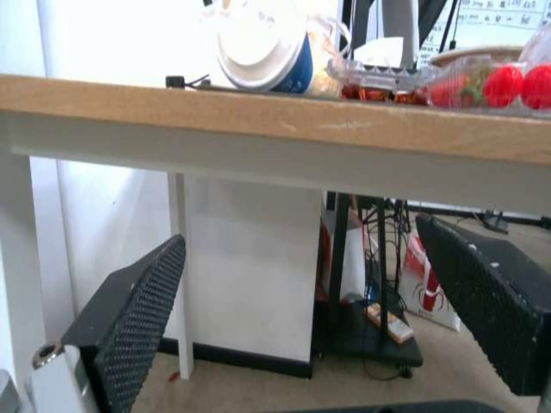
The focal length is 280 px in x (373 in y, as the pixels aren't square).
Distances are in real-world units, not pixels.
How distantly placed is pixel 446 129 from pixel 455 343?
1314mm

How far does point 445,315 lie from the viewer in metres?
1.276

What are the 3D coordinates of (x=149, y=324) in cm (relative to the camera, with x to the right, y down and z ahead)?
(-3.9, 2.6, 8.5)

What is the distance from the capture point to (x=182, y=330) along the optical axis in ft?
2.956

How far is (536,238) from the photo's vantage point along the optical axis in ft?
7.945

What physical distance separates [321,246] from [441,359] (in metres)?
0.585

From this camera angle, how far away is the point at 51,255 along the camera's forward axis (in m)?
0.907

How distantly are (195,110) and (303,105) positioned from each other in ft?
0.246

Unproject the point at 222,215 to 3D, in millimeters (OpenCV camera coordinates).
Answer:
(-169, 10, 898)

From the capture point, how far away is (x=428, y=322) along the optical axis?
130.9 centimetres

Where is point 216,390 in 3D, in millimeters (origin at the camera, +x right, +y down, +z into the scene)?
(-195, 443, 923)

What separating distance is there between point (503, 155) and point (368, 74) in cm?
11.0

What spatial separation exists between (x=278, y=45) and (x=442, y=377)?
3.840 feet

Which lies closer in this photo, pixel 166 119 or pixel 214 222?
pixel 166 119

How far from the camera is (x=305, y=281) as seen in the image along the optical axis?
915 mm

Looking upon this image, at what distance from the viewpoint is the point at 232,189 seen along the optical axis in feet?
2.869

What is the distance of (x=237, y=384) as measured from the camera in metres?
0.946

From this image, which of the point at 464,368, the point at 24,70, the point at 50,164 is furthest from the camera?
the point at 464,368

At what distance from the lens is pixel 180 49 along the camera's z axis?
2.656 feet

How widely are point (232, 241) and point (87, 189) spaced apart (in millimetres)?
512

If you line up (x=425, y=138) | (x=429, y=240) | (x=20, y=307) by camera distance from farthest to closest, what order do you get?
(x=20, y=307)
(x=425, y=138)
(x=429, y=240)

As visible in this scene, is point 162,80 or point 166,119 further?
point 162,80

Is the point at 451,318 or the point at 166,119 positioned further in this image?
the point at 451,318
